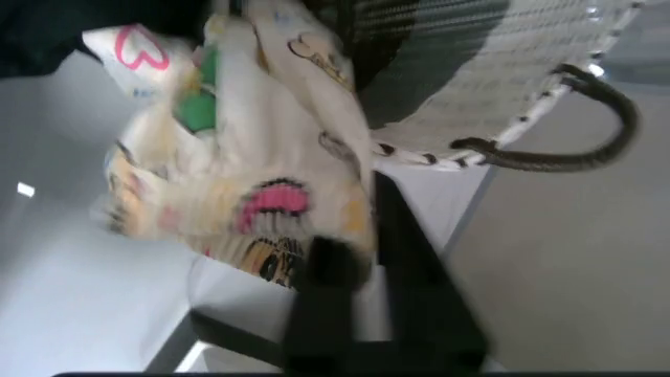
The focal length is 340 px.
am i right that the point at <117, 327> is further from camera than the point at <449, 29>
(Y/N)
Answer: Y.
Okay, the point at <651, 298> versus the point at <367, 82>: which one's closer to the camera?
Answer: The point at <367, 82>.
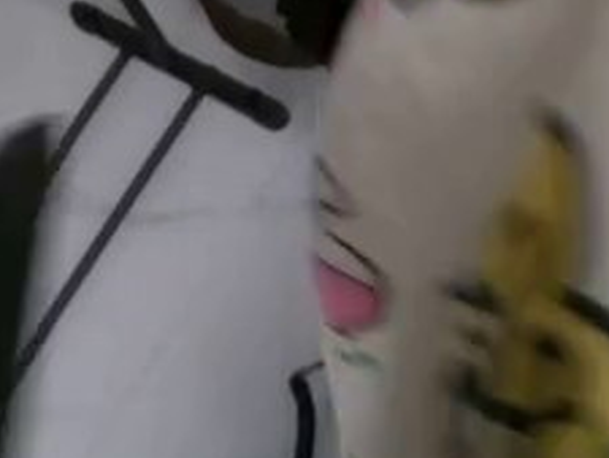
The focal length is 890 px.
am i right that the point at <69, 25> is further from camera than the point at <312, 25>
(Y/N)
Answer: Y.
